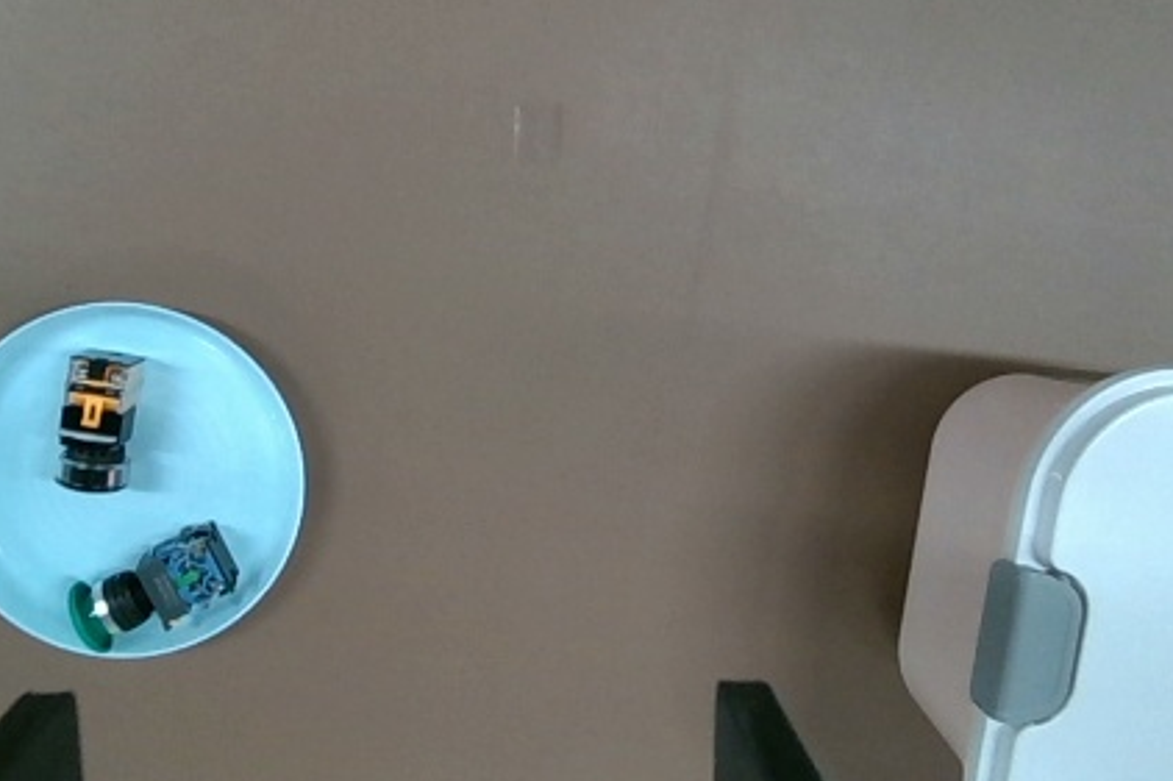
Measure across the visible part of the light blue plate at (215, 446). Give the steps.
True size ≈ 18.2 cm
Edges: (119, 304), (119, 657)
Size in the image = 657 − 304 = 353 px
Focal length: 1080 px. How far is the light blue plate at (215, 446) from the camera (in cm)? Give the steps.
Depth = focal length × true size ÷ size in the image = 1080 × 18.2 ÷ 353 = 55.7 cm
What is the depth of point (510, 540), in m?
0.574
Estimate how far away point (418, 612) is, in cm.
57.6
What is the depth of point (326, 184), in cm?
54.9
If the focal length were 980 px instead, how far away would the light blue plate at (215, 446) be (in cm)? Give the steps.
Depth = focal length × true size ÷ size in the image = 980 × 18.2 ÷ 353 = 50.5 cm
